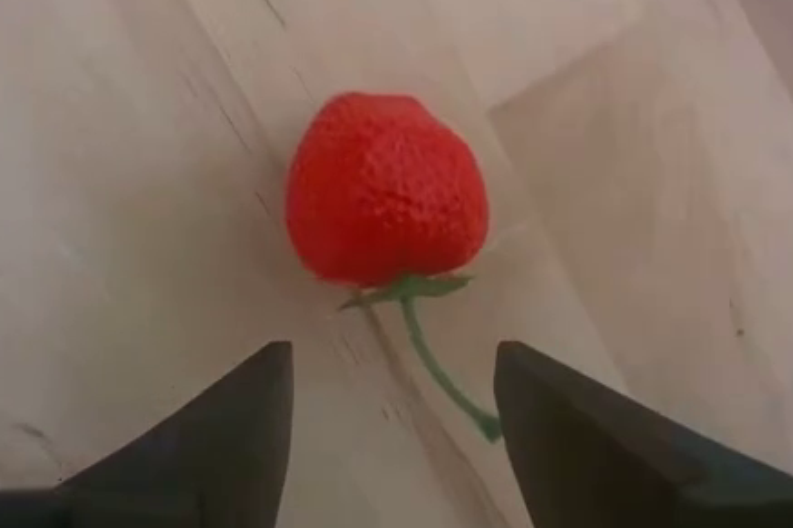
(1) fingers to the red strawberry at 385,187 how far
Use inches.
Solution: 1.3
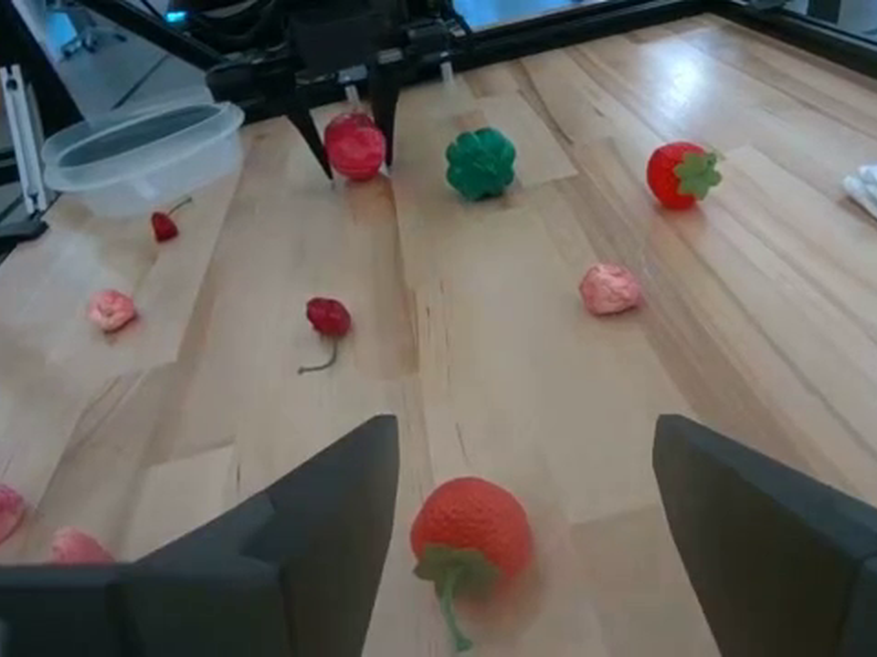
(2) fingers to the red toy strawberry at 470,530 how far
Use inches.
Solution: 3.6
